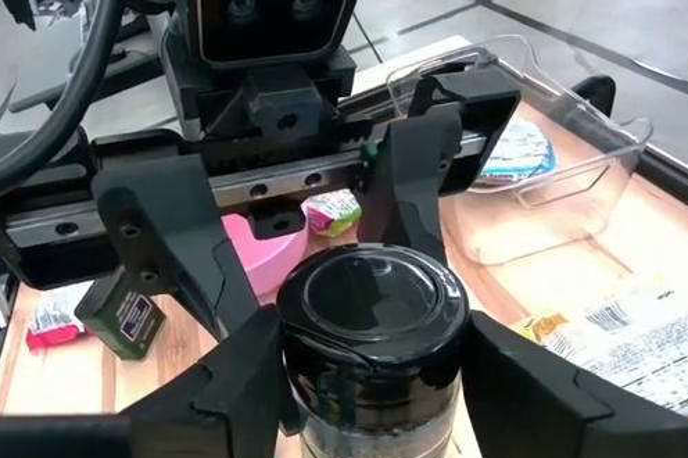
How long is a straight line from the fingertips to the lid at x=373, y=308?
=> 0.013 metres
